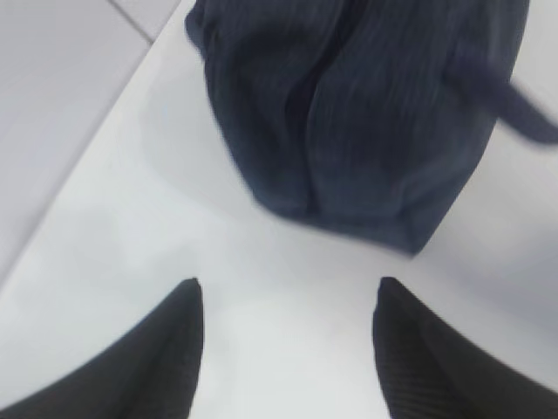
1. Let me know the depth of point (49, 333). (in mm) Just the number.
396
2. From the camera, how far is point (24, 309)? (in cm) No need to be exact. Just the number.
41
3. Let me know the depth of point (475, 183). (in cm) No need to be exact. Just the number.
31
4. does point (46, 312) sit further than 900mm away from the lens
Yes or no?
No.
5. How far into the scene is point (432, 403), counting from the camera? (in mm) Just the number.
77
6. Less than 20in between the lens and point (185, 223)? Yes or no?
Yes.
